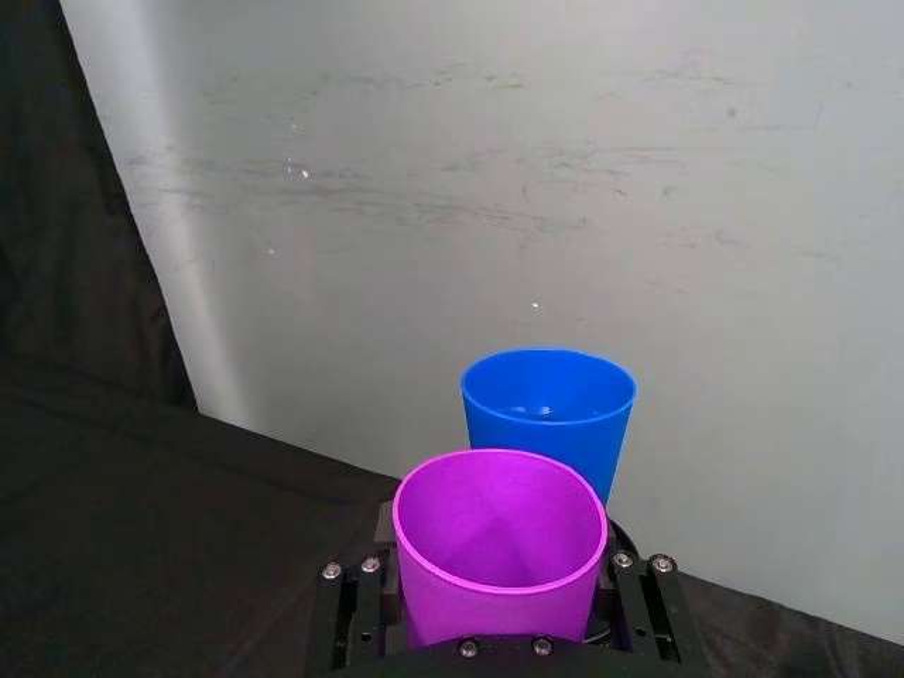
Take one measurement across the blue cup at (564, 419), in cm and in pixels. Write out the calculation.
True size ~ 6.1 cm
Opposite edges: (460, 392), (625, 436)
Size in pixels = sqrt((625 - 460)**2 + (436 - 392)**2) = 171 px
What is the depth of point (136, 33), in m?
0.763
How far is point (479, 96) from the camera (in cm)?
58.6
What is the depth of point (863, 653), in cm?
29.1
